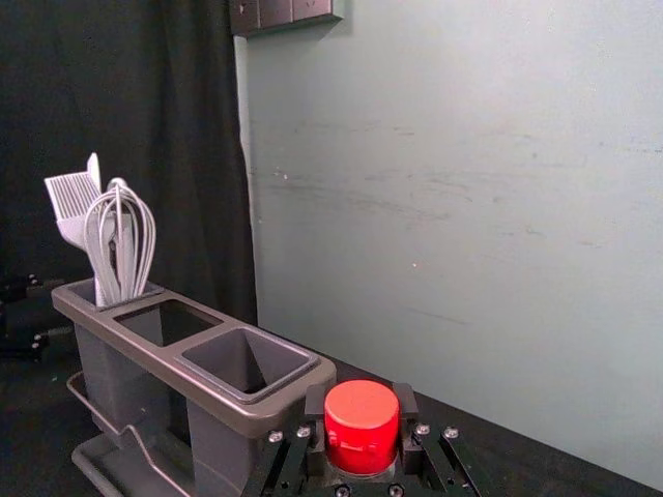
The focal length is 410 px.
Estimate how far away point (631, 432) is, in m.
0.587
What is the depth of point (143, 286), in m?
0.296
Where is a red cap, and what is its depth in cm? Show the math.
Location: (362, 425)
Endpoints: (362, 379), (362, 475)
Apparent size = 475 - 379 = 96 px
True size: about 3.0 cm
Depth = focal length * true size / apparent size = 410 * 3.0 / 96 = 12.8 cm
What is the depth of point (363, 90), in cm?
72.6
